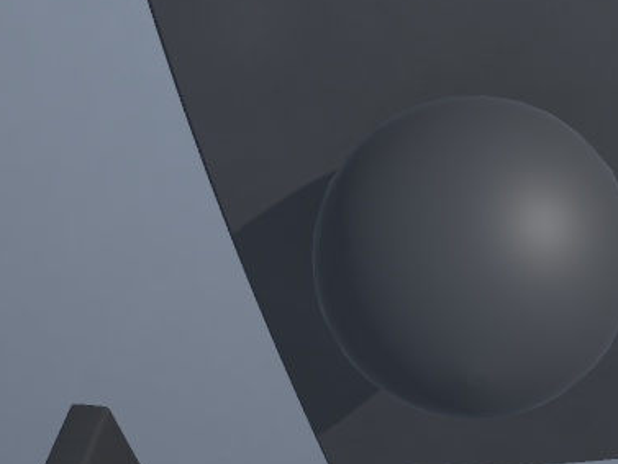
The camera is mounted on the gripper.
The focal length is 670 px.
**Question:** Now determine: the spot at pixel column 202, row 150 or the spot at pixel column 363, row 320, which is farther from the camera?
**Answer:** spot at pixel column 202, row 150

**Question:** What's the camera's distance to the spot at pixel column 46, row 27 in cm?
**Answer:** 114.2

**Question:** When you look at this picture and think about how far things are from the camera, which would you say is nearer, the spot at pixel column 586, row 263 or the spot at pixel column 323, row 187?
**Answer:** spot at pixel column 586, row 263

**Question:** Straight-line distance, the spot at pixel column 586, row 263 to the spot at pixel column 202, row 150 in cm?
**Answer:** 10.3

